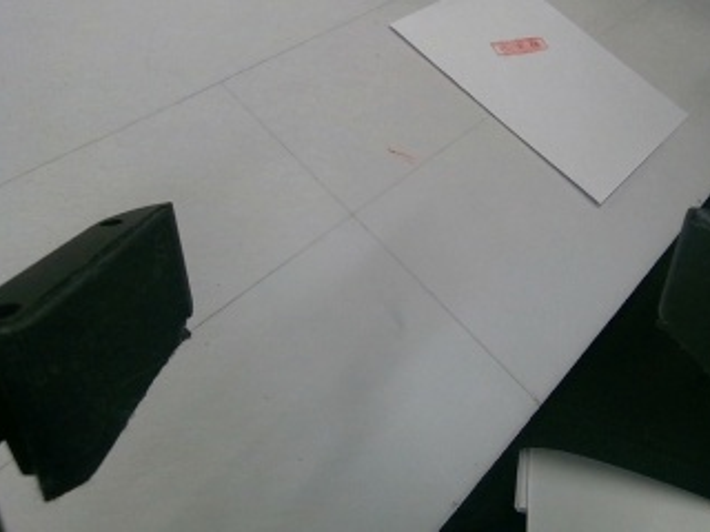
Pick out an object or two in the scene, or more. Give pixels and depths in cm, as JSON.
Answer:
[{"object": "white paper sheet", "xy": [542, 89], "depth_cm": 25.8}]

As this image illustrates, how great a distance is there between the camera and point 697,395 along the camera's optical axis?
0.20 m

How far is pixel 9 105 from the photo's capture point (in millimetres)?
210

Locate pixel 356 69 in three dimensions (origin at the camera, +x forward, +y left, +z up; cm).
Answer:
(24.5, -0.1, 10.0)

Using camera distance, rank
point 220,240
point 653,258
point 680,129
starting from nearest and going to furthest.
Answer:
point 220,240
point 653,258
point 680,129

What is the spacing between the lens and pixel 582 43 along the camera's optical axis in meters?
0.28

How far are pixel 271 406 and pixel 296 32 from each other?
189 mm

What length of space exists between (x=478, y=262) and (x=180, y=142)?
138 millimetres

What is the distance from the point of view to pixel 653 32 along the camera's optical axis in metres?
0.30

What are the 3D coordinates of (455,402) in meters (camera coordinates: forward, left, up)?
(0.177, -0.038, -0.051)

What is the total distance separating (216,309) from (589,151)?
7.80 inches

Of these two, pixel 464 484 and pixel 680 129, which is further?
pixel 680 129

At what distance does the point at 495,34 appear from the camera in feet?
0.90

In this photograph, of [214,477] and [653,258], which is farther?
[653,258]

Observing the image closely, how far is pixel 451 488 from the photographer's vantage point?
16.4cm

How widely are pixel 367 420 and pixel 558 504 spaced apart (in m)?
0.09

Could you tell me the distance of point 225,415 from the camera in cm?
16.6

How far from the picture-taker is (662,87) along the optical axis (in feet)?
0.90
